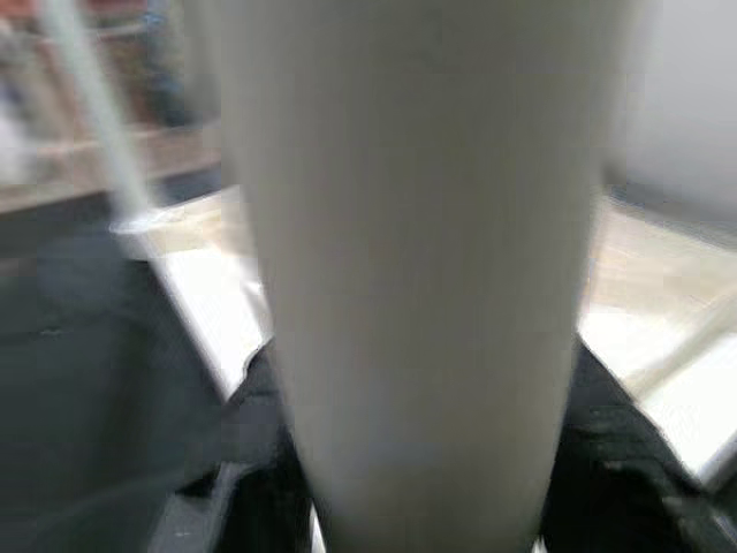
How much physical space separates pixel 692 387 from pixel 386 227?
0.252 meters

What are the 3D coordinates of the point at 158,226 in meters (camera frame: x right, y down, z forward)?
(-0.195, -0.039, 0.427)

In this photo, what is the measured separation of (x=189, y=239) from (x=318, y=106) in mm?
398

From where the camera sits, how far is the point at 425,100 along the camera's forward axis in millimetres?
39

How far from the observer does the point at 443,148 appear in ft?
0.134

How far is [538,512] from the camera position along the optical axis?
62mm

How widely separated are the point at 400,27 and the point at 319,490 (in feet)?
0.177

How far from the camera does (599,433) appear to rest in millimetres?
59

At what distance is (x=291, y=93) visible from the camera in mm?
41

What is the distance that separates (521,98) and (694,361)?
10.41 inches

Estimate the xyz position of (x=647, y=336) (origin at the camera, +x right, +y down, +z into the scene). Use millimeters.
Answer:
(155, 38, 261)

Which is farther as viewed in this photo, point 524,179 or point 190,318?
point 190,318

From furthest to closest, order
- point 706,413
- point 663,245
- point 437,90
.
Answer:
1. point 663,245
2. point 706,413
3. point 437,90

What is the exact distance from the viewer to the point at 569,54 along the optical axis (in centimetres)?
3.8

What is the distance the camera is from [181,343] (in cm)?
31.5

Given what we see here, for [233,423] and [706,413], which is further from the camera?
[706,413]

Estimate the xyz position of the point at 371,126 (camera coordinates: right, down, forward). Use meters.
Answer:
(0.000, -0.012, 0.040)

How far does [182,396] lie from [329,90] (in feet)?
0.904

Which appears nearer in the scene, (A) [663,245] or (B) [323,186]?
(B) [323,186]

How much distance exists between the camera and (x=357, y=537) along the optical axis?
6.0 centimetres

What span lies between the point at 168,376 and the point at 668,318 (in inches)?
11.92

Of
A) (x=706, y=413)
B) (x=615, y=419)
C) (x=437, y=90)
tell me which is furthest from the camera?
(x=706, y=413)

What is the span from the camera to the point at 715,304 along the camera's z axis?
0.271 meters
